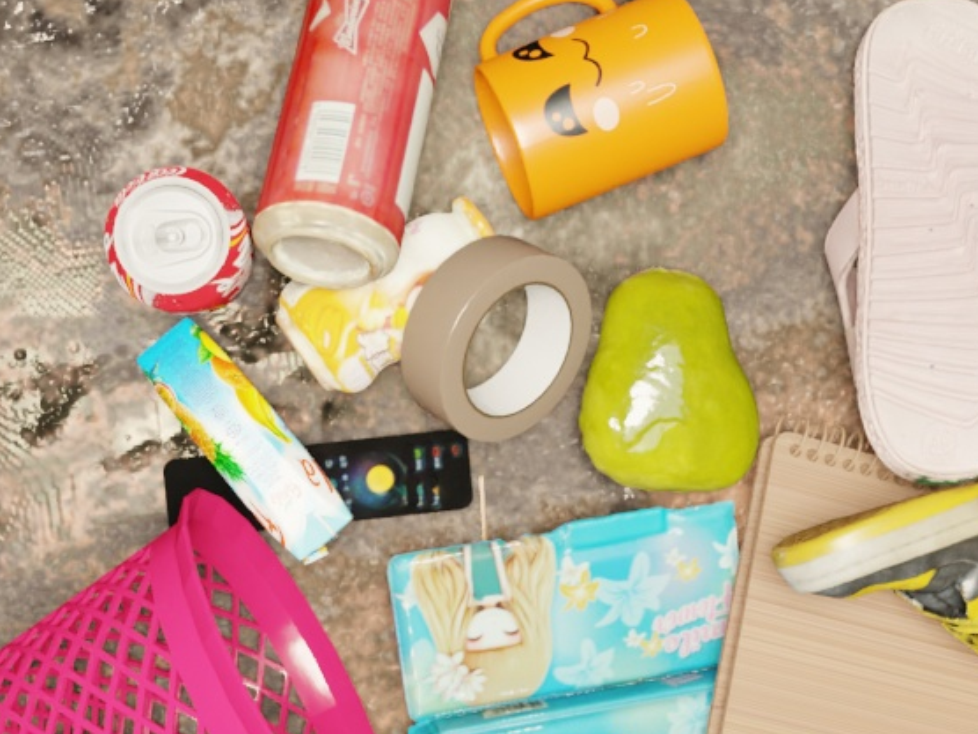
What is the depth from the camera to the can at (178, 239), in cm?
74.9
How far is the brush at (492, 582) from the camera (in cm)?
80.6
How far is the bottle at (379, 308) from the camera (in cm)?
77.3
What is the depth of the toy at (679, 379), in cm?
78.1
